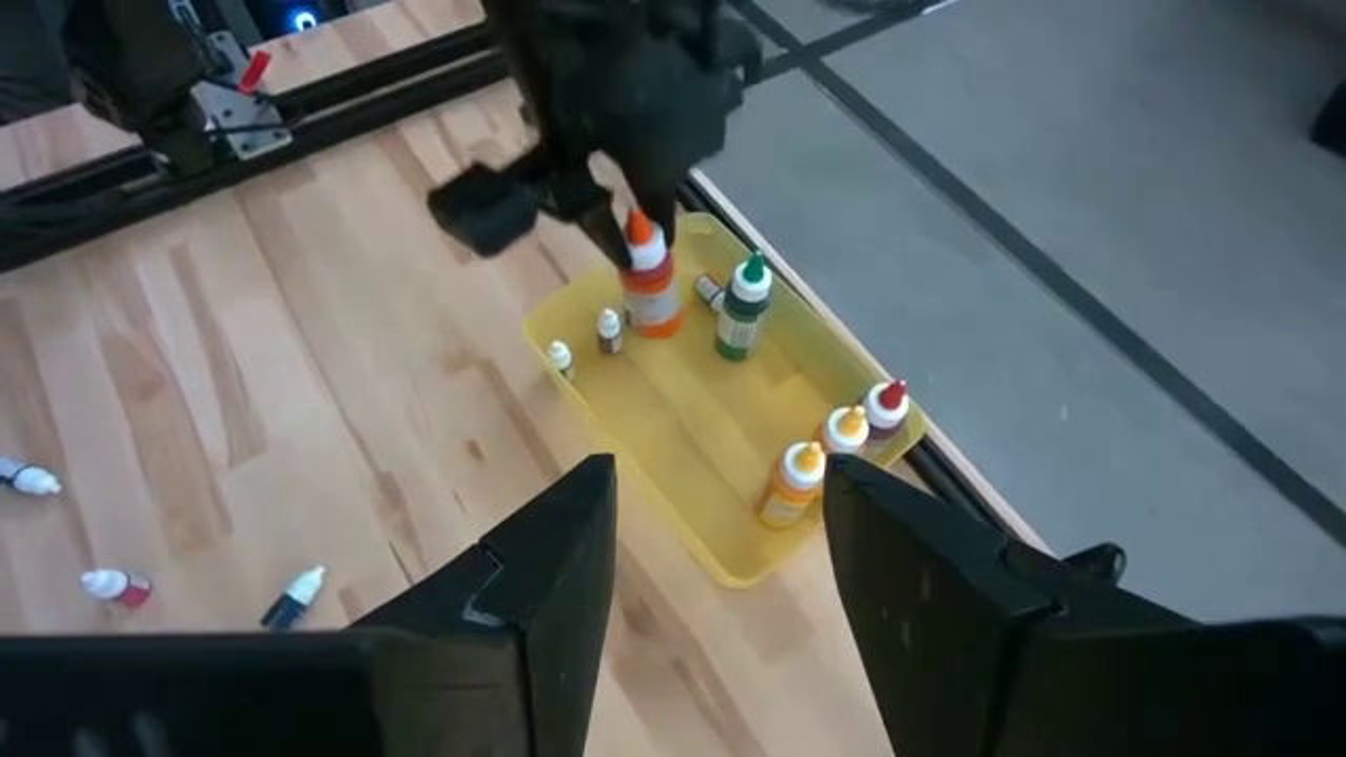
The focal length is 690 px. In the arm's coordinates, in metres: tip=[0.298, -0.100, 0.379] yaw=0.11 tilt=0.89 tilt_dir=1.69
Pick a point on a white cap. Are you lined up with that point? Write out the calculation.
White cap: at (610, 322)
Going straight down, the gripper lands at: (688, 704)
Gap right in the picture ≈ -0.060 m
Gap up in the picture ≈ 0.270 m
Picture right, in the arm's axes = (cos(yaw), sin(yaw)) = (cos(0.11), sin(0.11)) = (0.994, 0.110)
Picture up, in the arm's axes = (-sin(yaw), cos(yaw)) = (-0.110, 0.994)
Move = gap right × picture right + gap up × picture up = -0.060 × (0.994, 0.110) + 0.270 × (-0.110, 0.994) = (-0.089, 0.262) m
Goal = tip + move = (0.298, -0.100) + (-0.089, 0.262) = (0.209, 0.162) m
Distance to move = √((-0.089)² + 0.262²) = 0.277 m
Lined up (within 0.02 m)? 0.277 ≥ 0.02, so no
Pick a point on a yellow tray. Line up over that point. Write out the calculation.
Yellow tray: at (699, 413)
Going straight down, the gripper lands at: (688, 704)
Gap right in the picture ≈ 0.010 m
Gap up in the picture ≈ 0.211 m
Picture right, in the arm's axes = (cos(yaw), sin(yaw)) = (cos(0.11), sin(0.11)) = (0.994, 0.110)
Picture up, in the arm's axes = (-sin(yaw), cos(yaw)) = (-0.110, 0.994)
Move = gap right × picture right + gap up × picture up = 0.010 × (0.994, 0.110) + 0.211 × (-0.110, 0.994) = (-0.013, 0.211) m
Goal = tip + move = (0.298, -0.100) + (-0.013, 0.211) = (0.285, 0.111) m
Distance to move = √((-0.013)² + 0.211²) = 0.211 m
Lined up before moving (within 0.02 m)? 0.211 ≥ 0.02, so no
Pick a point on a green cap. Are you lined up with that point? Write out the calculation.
Green cap: at (753, 272)
Going straight down, the gripper lands at: (688, 704)
Gap right in the picture ≈ 0.047 m
Gap up in the picture ≈ 0.272 m
Picture right, in the arm's axes = (cos(yaw), sin(yaw)) = (cos(0.11), sin(0.11)) = (0.994, 0.110)
Picture up, in the arm's axes = (-sin(yaw), cos(yaw)) = (-0.110, 0.994)
Move = gap right × picture right + gap up × picture up = 0.047 × (0.994, 0.110) + 0.272 × (-0.110, 0.994) = (0.017, 0.276) m
Goal = tip + move = (0.298, -0.100) + (0.017, 0.276) = (0.315, 0.176) m
Distance to move = √(0.017² + 0.276²) = 0.277 m
Lined up (within 0.02 m)? 0.277 ≥ 0.02, so no
